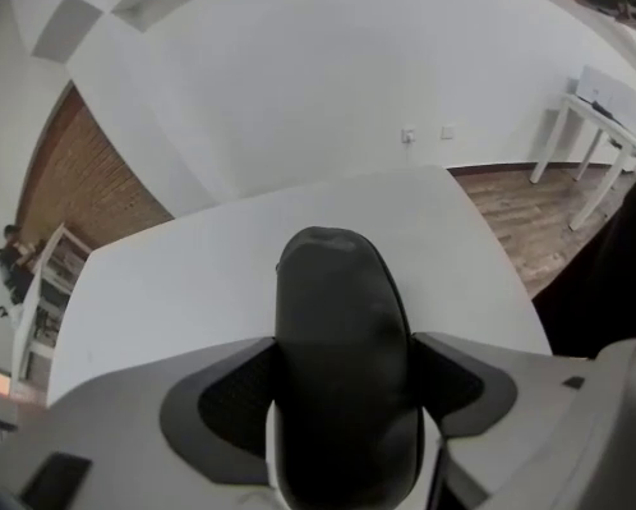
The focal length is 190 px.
Prompt: How far from the camera would you say the surface at <350, 134> is? Round it. Say it as you would aloud.
Response: thirty-five inches

Prompt: Are the camera and the case at <345, 408> separated by more than 2.1 inches? Answer yes or no.
Response: yes

Prompt: What depth does the camera see the surface at <153, 221> at? Round it. Say it as you would aloud.
Response: fifty-two inches

Prompt: What distance separates the surface at <270, 133> from the camera? Round it. Say it as you would aloud.
Response: thirty-four inches

Prompt: Estimate how far from the lens the surface at <295, 183> is. Round it. Say it as you would aloud.
Response: forty-four inches

Prompt: Length of the straight line joining the surface at <215, 116> and the case at <345, 408>? Round it. Say it as you would aloud.
Response: forty-five inches

